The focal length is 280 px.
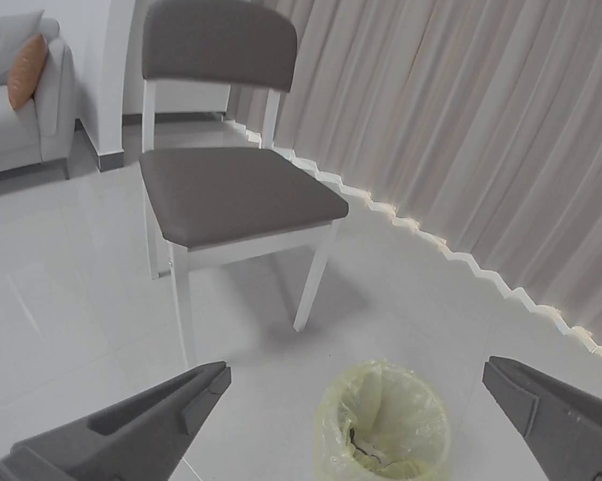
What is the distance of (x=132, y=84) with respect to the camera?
171.4cm

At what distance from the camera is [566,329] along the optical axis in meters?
1.028

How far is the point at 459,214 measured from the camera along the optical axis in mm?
1338

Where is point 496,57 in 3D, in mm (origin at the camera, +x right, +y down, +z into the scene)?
(918, -899, 970)

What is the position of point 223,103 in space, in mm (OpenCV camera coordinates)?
(-732, -1216, 2340)

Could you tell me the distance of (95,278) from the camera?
808 mm

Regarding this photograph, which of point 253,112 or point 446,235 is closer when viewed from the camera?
point 446,235

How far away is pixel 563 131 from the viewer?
86.0 centimetres

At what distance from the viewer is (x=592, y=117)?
757mm

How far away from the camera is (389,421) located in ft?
1.682

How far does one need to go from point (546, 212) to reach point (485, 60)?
0.839 meters

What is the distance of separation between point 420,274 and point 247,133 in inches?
72.41

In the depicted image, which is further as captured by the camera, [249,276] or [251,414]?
[249,276]

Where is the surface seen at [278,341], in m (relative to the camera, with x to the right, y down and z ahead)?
(-0.070, 0.295, 0.795)

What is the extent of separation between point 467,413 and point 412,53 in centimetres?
172.1

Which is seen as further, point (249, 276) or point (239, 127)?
point (239, 127)

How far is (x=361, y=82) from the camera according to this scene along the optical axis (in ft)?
5.038

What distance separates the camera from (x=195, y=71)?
56.1cm

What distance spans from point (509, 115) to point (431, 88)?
17.81 inches

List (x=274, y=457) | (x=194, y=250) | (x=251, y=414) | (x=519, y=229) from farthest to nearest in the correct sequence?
(x=519, y=229) → (x=251, y=414) → (x=274, y=457) → (x=194, y=250)

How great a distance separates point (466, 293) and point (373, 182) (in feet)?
2.870

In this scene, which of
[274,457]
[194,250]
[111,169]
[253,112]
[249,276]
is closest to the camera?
[194,250]

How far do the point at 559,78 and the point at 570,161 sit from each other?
1.375 feet
